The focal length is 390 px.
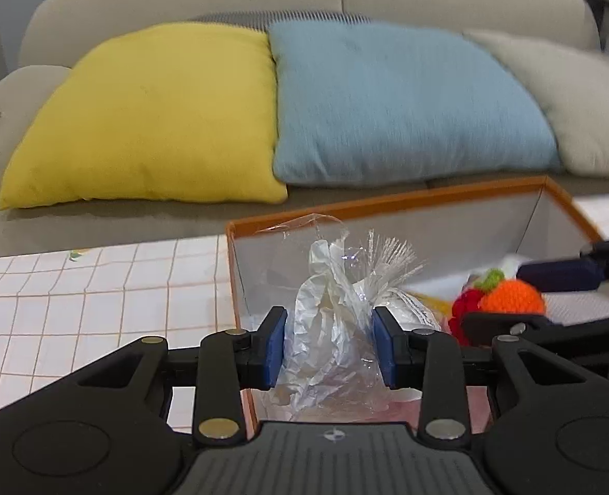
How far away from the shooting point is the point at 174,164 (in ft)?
1.380

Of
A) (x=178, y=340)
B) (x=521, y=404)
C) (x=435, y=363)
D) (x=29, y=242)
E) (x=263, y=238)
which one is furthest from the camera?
(x=29, y=242)

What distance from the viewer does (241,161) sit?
1.399ft

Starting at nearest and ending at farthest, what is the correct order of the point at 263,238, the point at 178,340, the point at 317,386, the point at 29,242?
the point at 317,386 → the point at 263,238 → the point at 178,340 → the point at 29,242

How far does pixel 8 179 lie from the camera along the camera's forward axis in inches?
17.24

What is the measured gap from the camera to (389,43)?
561 millimetres

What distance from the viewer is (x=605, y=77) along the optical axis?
22.02 inches

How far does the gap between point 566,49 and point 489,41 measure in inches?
8.96

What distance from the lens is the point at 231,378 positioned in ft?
0.266

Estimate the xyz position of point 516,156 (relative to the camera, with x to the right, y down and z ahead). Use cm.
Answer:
(29.3, -12.4, 46.9)

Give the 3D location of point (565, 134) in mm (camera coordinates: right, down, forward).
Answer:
(388, -165, 463)

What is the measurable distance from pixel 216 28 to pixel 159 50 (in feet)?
0.434

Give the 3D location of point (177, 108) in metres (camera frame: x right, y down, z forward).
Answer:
(-0.162, -0.170, 0.444)

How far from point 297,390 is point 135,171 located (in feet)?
1.228

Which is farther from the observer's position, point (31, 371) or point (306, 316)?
point (31, 371)

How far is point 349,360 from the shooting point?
0.138m

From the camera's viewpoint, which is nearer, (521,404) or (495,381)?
(521,404)

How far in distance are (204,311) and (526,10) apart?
1.278 m

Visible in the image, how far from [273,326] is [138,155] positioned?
376 millimetres

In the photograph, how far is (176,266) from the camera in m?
0.398

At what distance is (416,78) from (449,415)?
1.714 feet

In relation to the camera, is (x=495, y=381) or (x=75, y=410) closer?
(x=75, y=410)

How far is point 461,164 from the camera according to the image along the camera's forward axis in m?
0.461
